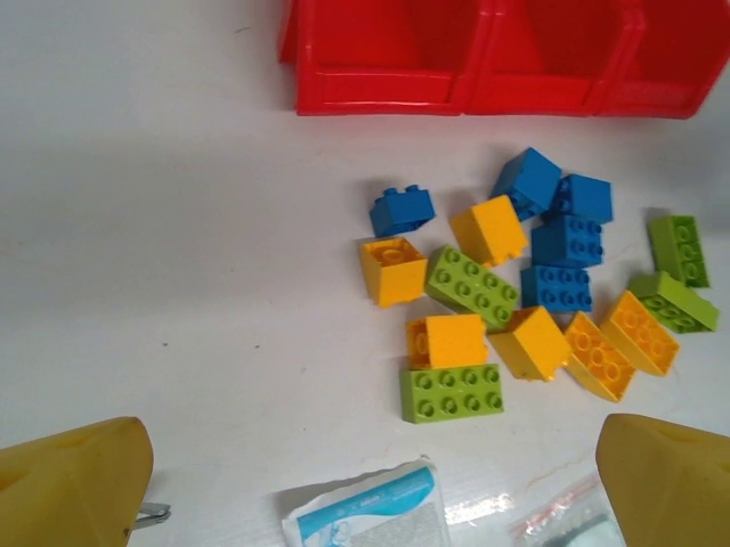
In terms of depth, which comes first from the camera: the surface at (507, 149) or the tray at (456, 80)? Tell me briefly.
Closer: the tray at (456, 80)

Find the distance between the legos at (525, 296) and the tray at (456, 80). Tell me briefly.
About 159 millimeters apart.

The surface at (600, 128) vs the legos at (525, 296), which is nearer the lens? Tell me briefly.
Looks like the legos at (525, 296).

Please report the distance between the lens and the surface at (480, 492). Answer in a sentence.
I'd say 291 millimeters.

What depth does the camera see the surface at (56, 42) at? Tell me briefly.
Looks like 262 millimeters.

